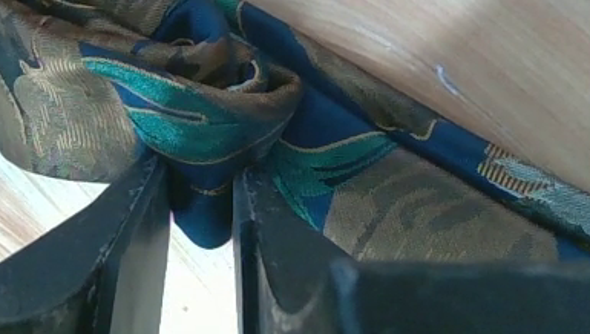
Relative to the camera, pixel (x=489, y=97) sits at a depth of 13.1cm.
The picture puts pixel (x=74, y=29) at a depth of 12.7cm.
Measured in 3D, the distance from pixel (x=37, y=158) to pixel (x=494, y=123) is 9.6cm.
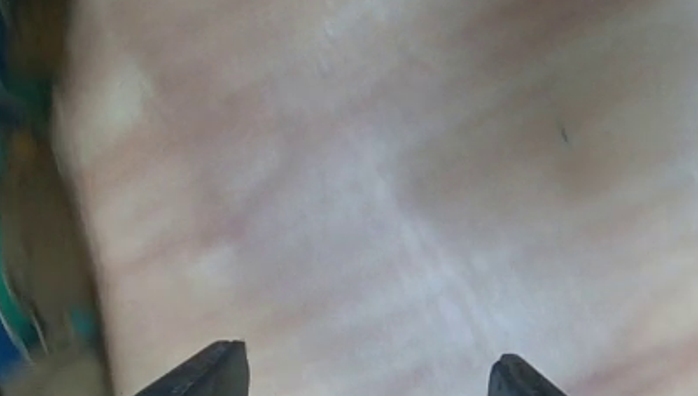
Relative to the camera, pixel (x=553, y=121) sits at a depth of 17.5cm.
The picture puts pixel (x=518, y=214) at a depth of 18.4cm.
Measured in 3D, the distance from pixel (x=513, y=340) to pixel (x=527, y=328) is 0.5cm.
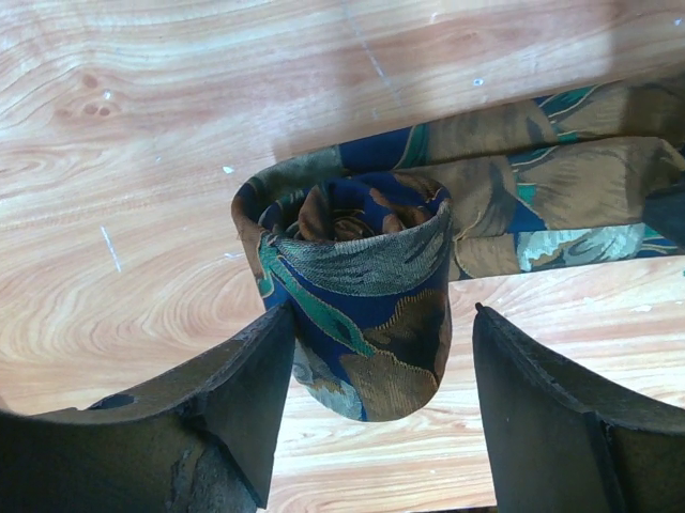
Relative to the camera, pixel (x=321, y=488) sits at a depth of 28.7cm.
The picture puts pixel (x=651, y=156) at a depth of 15.8cm.
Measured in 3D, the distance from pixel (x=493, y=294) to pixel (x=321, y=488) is 17.1cm.
